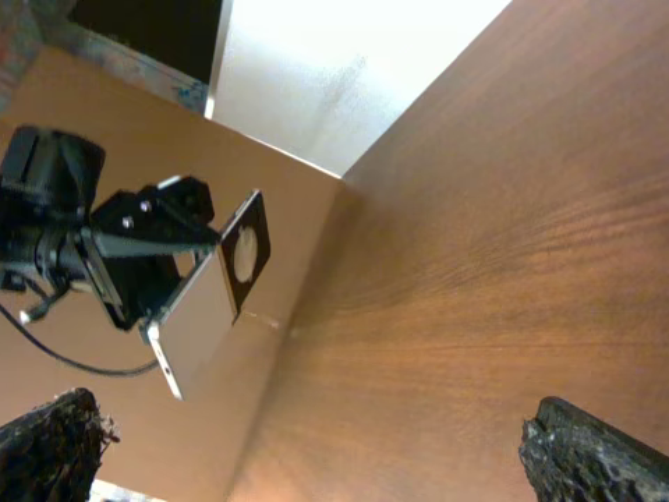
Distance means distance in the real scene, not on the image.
| Distance (the spot at pixel (565, 274), the spot at pixel (89, 95)) | 43.3 in. |
| depth reading for the spot at pixel (418, 98) | 32.6 in. |
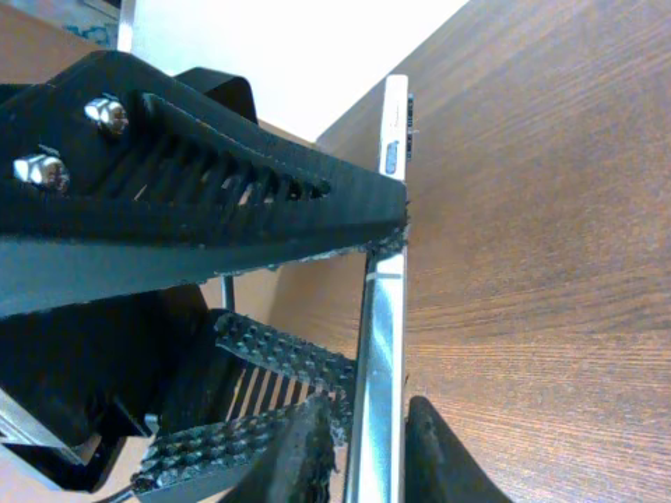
| Distance (the spot at pixel (60, 182), the spot at pixel (67, 390)) | 2.2 in. |
| depth reading for the spot at pixel (329, 211) | 3.3 in. |
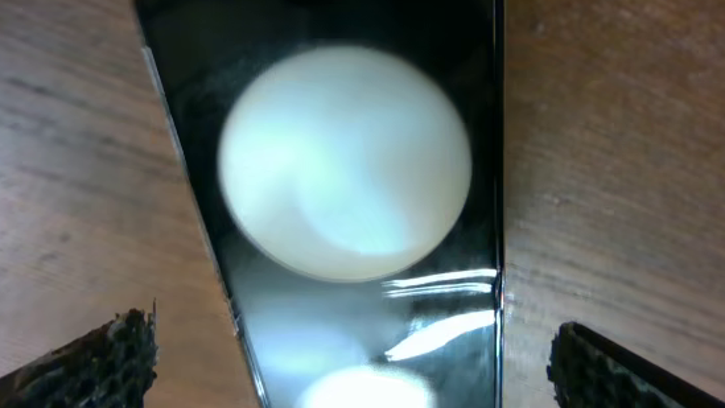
| Distance (the spot at pixel (507, 205), the spot at pixel (711, 387)) | 3.8 in. |
| depth reading for the spot at pixel (586, 174) | 4.3 in. |
